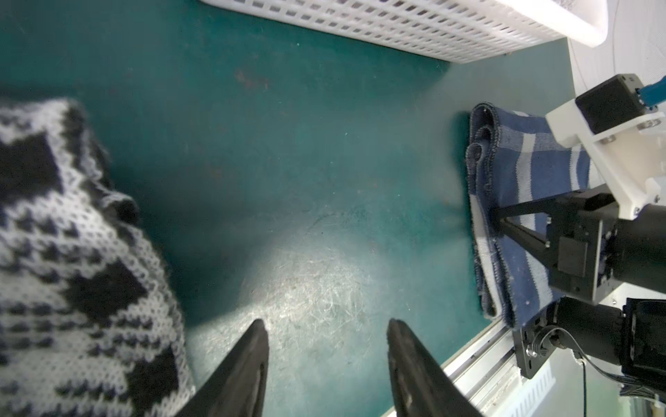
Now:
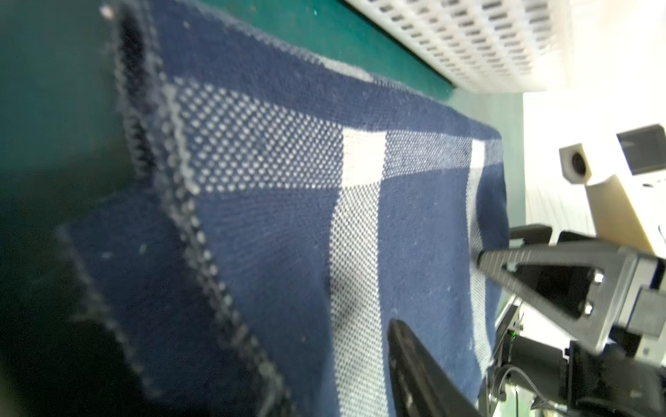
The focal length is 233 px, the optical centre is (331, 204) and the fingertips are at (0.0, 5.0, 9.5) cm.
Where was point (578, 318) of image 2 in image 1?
[545, 249]
